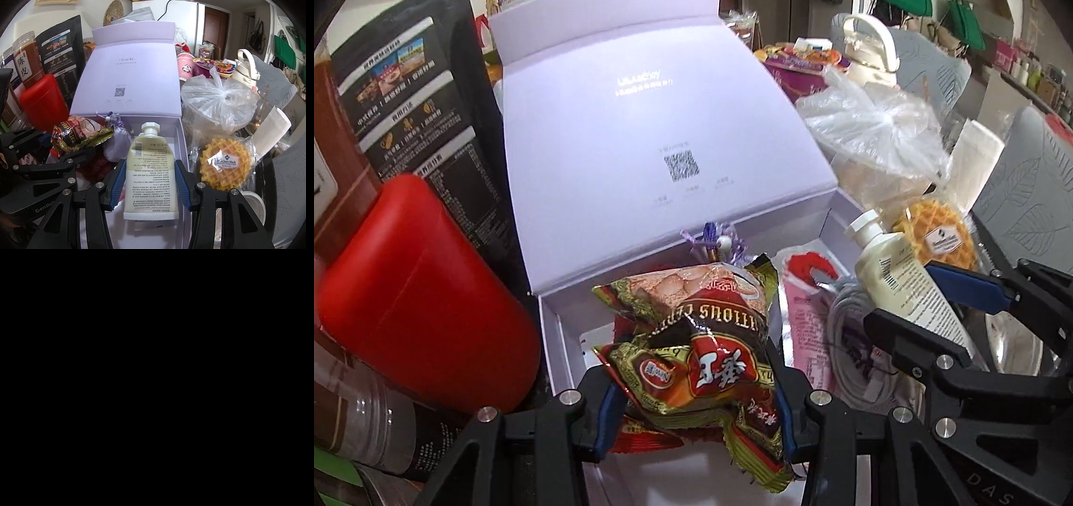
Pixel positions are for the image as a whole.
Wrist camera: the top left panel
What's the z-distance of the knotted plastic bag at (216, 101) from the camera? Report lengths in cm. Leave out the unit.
16.3
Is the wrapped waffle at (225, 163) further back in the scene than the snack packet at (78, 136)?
yes
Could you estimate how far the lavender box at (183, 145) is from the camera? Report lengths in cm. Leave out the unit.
16.4
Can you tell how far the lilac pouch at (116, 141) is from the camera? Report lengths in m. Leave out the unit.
0.170
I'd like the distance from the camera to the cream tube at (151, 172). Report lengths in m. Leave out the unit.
0.106
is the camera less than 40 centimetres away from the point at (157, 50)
yes
